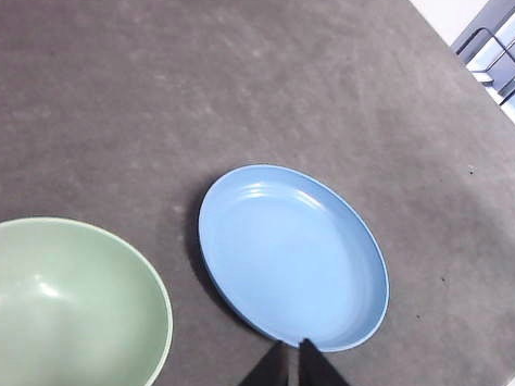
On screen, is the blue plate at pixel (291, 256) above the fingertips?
Yes.
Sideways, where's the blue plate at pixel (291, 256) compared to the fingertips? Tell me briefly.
Approximately 0.3 cm left.
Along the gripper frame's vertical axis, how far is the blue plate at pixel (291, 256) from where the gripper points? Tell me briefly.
Move 11.2 cm down.
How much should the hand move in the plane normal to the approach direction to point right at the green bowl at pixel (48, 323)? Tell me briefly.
It's 16.8 cm left and 10.2 cm down.
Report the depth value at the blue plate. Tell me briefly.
The camera is 47.2 cm from the blue plate.
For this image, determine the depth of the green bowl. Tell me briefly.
Roughly 33.7 cm from the viewpoint.
